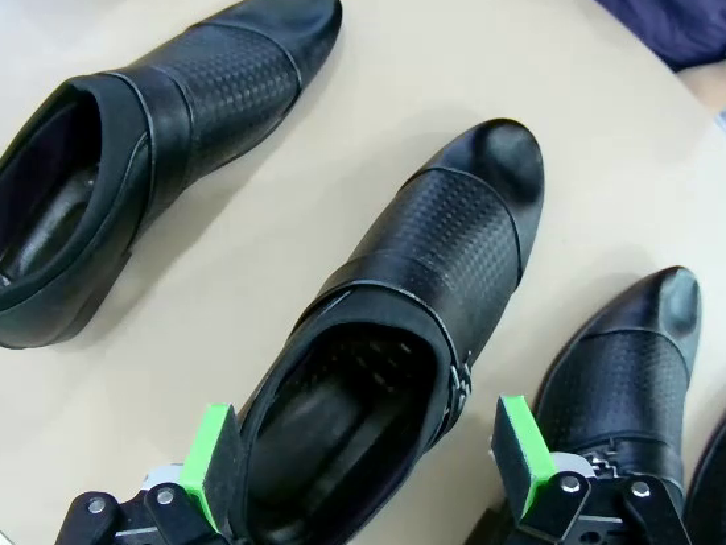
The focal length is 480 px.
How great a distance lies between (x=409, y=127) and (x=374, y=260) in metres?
0.125

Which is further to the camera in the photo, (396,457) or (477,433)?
(477,433)

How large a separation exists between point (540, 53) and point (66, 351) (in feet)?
1.222

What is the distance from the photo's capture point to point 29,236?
198mm

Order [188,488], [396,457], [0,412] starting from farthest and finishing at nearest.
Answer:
[0,412]
[396,457]
[188,488]

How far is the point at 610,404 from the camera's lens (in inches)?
9.20

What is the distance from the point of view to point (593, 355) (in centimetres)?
26.1

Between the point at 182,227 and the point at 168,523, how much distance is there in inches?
7.82

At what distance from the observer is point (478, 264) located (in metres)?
0.224

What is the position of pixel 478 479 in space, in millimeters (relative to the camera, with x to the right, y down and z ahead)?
(69, 123, 262)

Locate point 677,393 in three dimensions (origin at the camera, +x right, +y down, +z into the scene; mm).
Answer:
(186, 71, 235)

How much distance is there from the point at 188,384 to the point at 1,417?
5.00 inches

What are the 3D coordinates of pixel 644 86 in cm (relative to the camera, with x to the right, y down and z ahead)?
(23.3, -15.4, 32.8)

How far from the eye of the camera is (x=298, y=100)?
278 millimetres

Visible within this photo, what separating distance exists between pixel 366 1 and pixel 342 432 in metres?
0.274

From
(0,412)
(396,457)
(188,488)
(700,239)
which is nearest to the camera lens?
(188,488)

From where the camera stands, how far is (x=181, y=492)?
0.093 m

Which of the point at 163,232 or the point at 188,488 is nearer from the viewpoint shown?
the point at 188,488

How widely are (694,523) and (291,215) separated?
1.194ft

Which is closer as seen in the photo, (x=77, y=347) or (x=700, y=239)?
(x=77, y=347)

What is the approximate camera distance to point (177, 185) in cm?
21.0

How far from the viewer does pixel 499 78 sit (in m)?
0.303

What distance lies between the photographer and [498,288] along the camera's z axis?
23.9 centimetres
